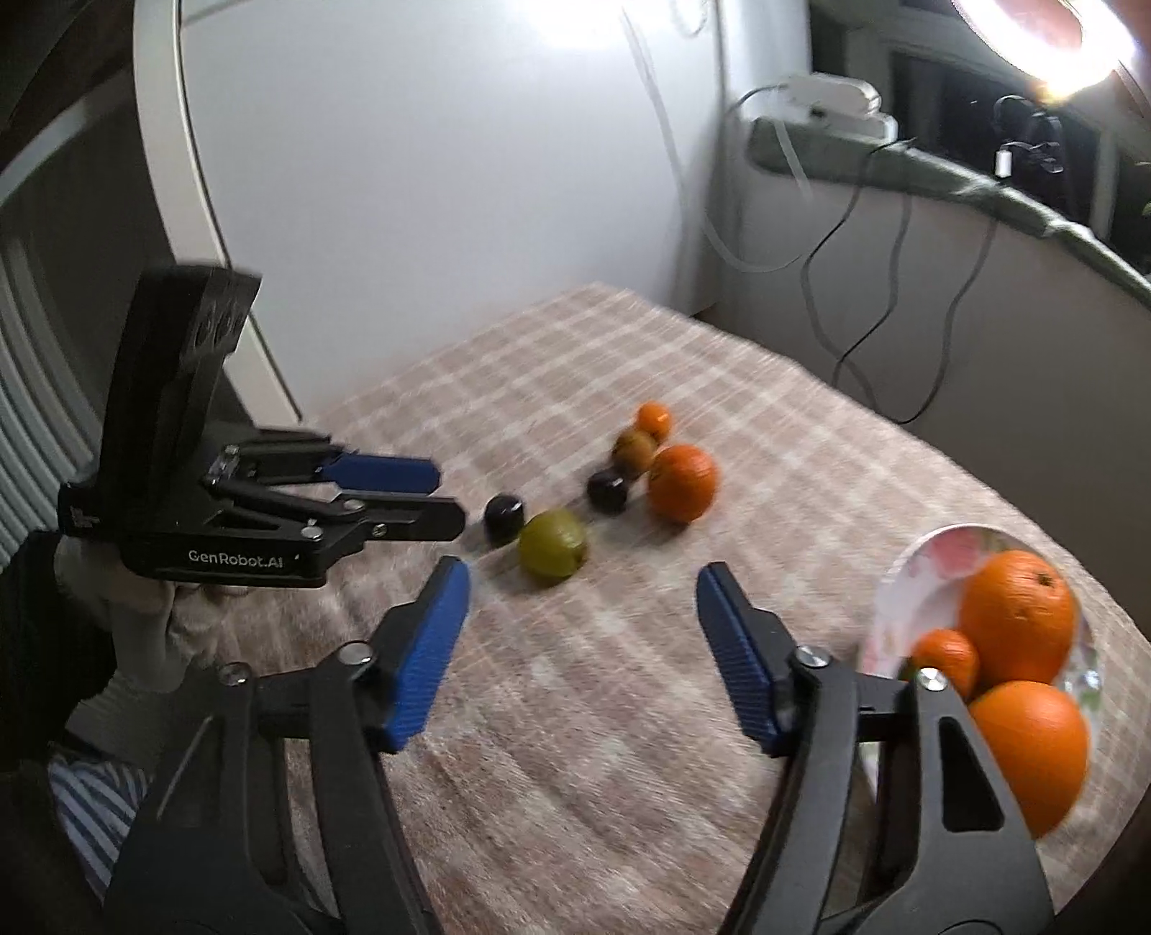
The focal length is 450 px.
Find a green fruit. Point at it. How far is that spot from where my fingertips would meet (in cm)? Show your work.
Where the fingertips would meet: pixel (581, 576), depth ~ 12.9 cm
Green fruit: pixel (552, 545), depth ~ 20.5 cm
Forward = object depth - fingertip depth = 20.5 - 12.9 = 7.6 cm
Right of the fingertips ~ -1.3 cm
Down from the fingertips ~ 0.6 cm
Distance = sqrt(forward**2 + right**2 + down**2) = sqrt(7.6**2 + (-1.3)**2 + 0.6**2) = 7.7 cm
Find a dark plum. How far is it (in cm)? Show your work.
Pixel: (504, 516)
Opposite edges: (502, 492), (507, 544)
Size in pixels = sqrt((507 - 502)**2 + (544 - 492)**2) = 52 px
True size ~ 2.7 cm
Distance = focal length * true size / size in pixels = 450 * 2.7 / 52 = 23.4 cm
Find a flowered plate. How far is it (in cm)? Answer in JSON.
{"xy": [893, 576], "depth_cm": 15.4}
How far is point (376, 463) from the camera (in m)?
0.20
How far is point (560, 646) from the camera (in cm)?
18.7
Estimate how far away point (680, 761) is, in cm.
14.2
